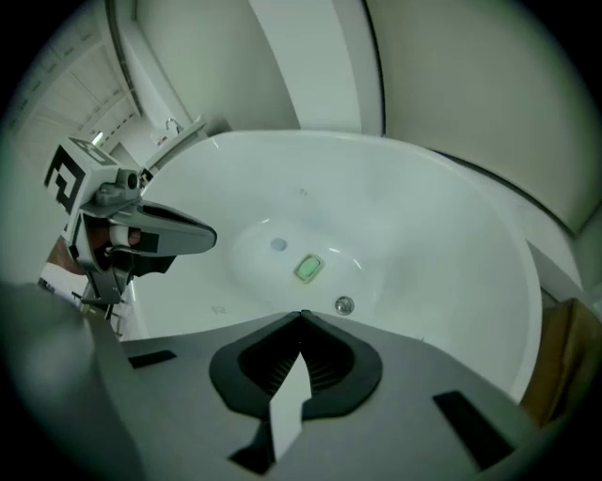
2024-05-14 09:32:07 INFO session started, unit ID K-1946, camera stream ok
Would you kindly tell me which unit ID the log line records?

Unit ID K-1946

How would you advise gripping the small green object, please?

Gently, by its opposite sides.

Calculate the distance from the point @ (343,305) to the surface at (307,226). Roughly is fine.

0.36 m

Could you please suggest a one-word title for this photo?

Bathroom

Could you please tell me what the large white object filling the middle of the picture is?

It is a white bathtub.

